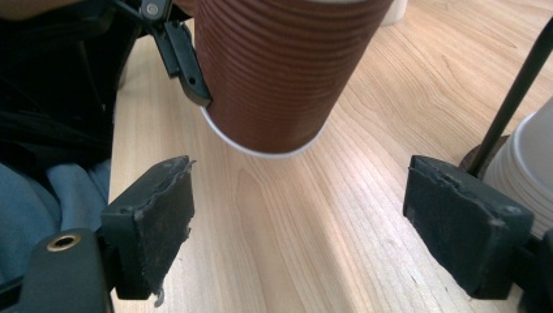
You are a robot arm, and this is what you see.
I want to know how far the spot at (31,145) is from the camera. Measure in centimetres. 26.6 cm.
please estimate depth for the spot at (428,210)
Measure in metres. 0.083 m.
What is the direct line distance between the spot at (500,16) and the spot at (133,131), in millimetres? 413 mm.
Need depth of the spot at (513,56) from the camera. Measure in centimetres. 26.1 cm.
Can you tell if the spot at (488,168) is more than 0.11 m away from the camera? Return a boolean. True
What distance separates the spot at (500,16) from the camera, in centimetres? 29.8 cm.
